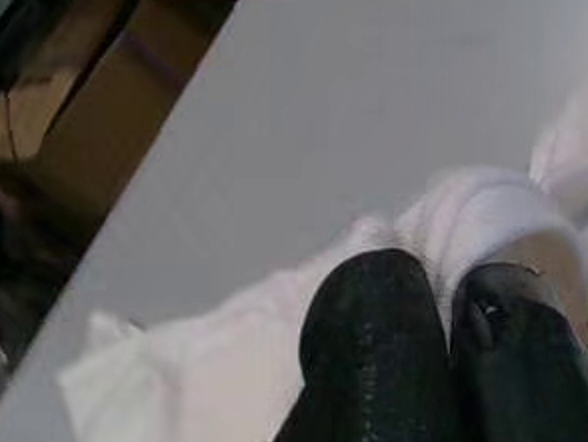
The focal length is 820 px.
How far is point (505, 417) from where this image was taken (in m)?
0.065

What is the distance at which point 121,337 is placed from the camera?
1.613 feet

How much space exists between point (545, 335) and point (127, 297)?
0.481m

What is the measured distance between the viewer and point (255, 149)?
1.759ft

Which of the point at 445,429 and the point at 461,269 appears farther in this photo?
the point at 461,269

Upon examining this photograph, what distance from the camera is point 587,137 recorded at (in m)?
0.314

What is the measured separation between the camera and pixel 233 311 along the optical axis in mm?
438

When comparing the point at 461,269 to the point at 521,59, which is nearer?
the point at 461,269

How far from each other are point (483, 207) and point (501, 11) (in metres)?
0.383

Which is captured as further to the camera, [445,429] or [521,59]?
[521,59]

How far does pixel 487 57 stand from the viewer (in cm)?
43.5

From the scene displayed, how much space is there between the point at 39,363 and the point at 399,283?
20.35 inches

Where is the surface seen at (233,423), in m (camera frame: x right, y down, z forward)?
(-0.028, 0.095, 0.384)

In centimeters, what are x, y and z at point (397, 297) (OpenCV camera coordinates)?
(1.0, 0.8, 7.9)

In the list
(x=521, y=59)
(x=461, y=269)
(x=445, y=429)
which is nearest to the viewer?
(x=445, y=429)

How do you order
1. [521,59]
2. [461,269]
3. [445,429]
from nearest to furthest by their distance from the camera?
[445,429]
[461,269]
[521,59]

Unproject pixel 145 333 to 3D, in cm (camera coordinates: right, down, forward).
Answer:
(-8.5, 6.5, 47.7)

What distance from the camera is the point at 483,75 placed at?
0.429 meters

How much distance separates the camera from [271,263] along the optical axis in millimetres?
454

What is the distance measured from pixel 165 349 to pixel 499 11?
0.263 m

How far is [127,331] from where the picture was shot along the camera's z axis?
1.617 ft

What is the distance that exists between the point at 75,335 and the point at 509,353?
50.6 cm
